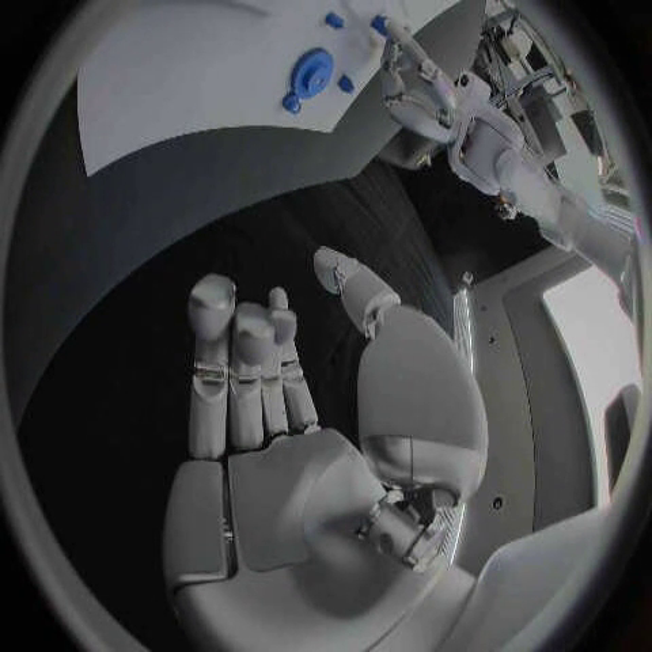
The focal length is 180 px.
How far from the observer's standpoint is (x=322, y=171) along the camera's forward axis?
18.13 inches

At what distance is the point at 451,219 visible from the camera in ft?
8.35

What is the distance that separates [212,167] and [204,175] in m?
0.01

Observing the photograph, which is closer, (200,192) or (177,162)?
(177,162)

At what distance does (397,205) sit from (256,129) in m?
2.36

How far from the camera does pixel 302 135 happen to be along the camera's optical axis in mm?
255

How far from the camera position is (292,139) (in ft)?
0.82

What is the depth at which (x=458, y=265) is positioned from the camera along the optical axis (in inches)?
113.07

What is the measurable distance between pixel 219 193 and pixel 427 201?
11.296ft

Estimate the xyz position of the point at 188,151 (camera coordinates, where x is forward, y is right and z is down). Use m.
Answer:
(0.131, -0.143, -0.149)

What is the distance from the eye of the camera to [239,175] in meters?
0.24

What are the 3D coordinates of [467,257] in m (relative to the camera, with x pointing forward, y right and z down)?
(2.706, 2.762, -1.019)

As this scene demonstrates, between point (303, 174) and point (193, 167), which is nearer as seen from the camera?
point (193, 167)

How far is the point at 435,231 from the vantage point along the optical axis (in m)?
2.77

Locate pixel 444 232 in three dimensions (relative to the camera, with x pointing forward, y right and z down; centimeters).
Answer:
(270.6, 223.0, -132.9)

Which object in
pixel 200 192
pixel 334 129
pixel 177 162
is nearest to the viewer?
pixel 177 162

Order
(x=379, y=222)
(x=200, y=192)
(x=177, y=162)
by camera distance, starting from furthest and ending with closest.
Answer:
(x=379, y=222)
(x=200, y=192)
(x=177, y=162)

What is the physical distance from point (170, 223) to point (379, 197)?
1960 mm

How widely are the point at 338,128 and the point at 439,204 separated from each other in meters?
3.27

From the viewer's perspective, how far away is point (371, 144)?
1.647 feet

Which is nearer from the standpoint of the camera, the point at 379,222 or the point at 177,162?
the point at 177,162

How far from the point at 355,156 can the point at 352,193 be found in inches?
35.30

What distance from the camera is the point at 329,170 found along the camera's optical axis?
481mm
